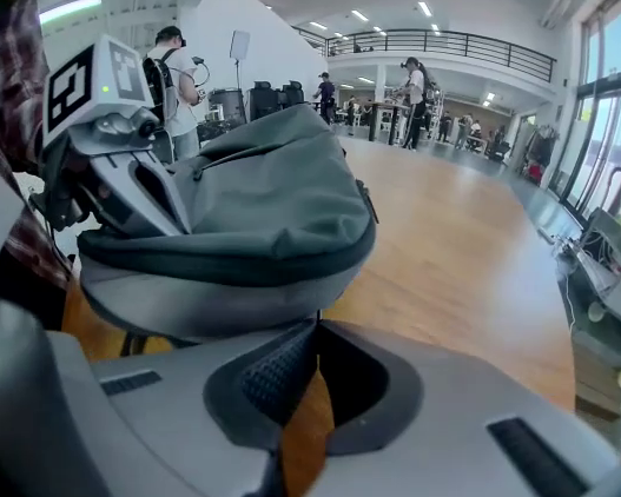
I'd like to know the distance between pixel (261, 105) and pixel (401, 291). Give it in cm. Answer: 364.2
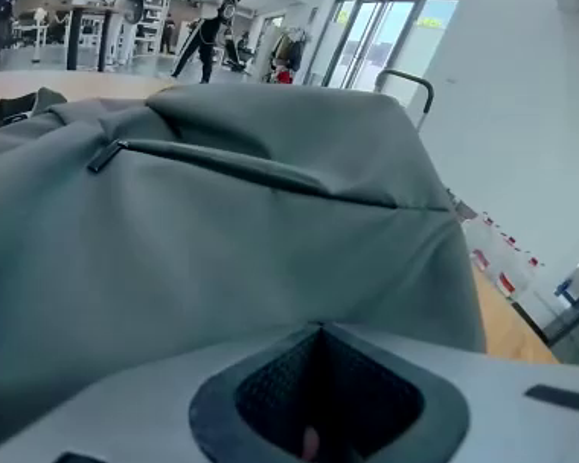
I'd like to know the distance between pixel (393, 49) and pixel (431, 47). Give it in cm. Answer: 66.5
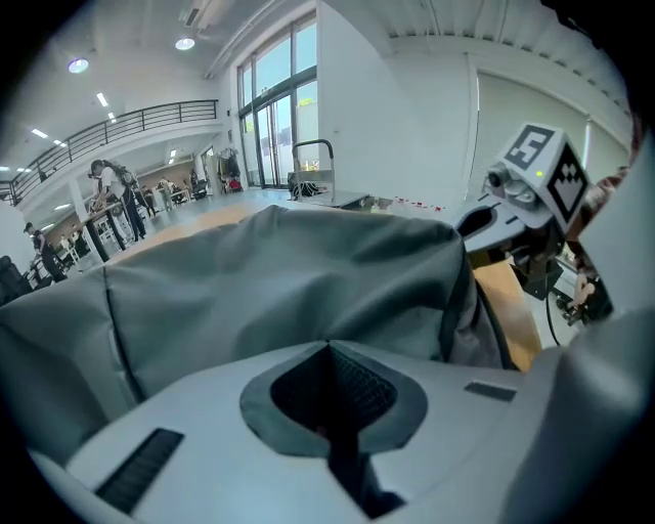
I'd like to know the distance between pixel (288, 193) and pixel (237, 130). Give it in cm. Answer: 309.5
